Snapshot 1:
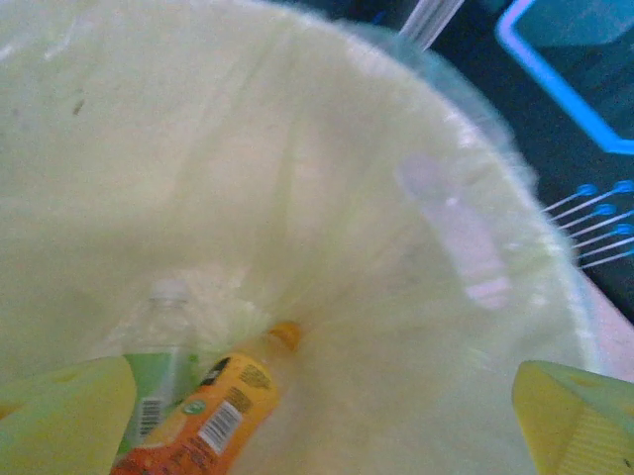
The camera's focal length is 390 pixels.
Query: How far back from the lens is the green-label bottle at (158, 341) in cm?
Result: 35.8
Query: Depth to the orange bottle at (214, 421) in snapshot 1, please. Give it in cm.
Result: 26.5
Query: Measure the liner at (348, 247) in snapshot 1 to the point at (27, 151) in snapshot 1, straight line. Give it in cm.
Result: 18.9
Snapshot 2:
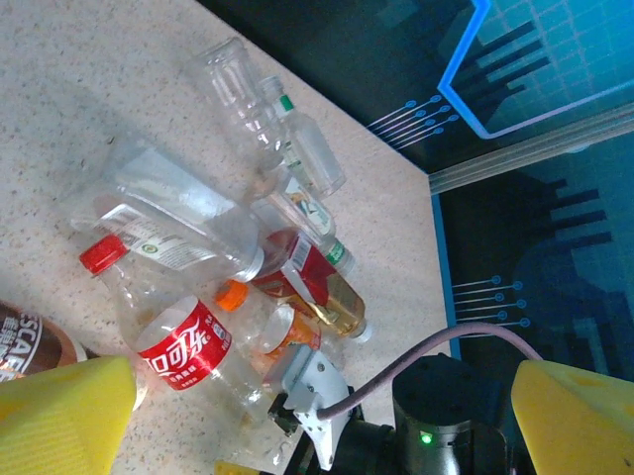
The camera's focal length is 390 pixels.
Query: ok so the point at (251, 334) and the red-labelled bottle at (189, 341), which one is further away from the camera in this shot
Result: point at (251, 334)
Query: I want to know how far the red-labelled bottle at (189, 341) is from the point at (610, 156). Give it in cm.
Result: 80.3
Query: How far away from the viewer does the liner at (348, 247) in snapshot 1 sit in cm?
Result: 27.4
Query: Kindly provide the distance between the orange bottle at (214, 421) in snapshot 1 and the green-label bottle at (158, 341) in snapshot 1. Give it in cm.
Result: 12.4
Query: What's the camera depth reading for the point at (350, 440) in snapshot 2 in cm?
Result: 28.6
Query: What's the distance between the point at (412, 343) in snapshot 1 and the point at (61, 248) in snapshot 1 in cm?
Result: 21.9
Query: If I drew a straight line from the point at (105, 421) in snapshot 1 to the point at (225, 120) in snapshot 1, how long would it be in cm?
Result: 16.1
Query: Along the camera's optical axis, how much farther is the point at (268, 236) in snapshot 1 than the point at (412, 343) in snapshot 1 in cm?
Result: 7.4
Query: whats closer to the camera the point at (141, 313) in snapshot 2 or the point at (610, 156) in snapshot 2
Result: point at (141, 313) in snapshot 2
